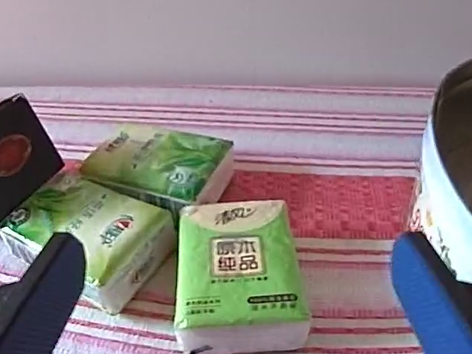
- Does the width of the green tissue pack at x=239, y=281 exceed 3 inches?
- No.
- What's the distance from my viewpoint to the green tissue pack at x=239, y=281? No need to be exact. Tell me briefly.
- Roughly 6 inches from the viewpoint.
